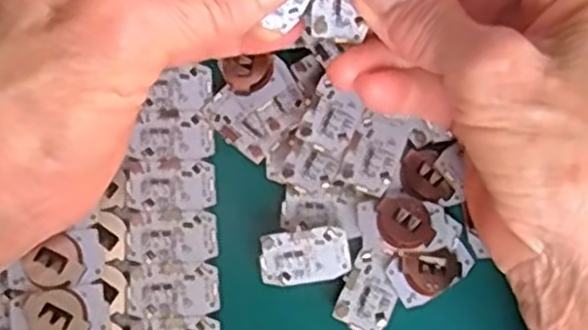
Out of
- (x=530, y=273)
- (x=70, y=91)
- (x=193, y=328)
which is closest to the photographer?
(x=70, y=91)

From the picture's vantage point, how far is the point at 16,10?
0.626 ft

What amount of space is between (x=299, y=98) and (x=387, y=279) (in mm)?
71

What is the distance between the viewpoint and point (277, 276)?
0.257 metres

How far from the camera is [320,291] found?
0.843ft

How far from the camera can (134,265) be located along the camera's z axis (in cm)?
25.6

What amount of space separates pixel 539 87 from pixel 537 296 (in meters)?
0.060

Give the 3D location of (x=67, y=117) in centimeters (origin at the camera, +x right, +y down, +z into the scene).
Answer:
(-5.7, -1.2, 19.0)

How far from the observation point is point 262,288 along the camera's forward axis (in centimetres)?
25.7

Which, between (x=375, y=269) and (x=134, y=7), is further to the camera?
(x=375, y=269)

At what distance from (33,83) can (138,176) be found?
0.266 ft

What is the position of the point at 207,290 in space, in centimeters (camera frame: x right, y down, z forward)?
(-3.0, 4.3, 25.7)

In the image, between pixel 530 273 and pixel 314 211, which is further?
pixel 314 211

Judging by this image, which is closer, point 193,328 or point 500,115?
point 500,115

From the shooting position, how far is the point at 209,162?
26.8cm

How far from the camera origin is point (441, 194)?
26.1 cm

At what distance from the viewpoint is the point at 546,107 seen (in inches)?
7.55

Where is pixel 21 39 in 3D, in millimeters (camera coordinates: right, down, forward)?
(-67, -31, 188)

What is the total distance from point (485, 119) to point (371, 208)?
0.068 m

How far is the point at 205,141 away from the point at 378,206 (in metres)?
0.067

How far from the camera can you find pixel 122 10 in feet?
0.624

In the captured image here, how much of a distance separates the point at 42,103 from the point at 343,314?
4.78 inches

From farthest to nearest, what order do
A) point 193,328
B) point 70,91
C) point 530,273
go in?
point 193,328
point 530,273
point 70,91
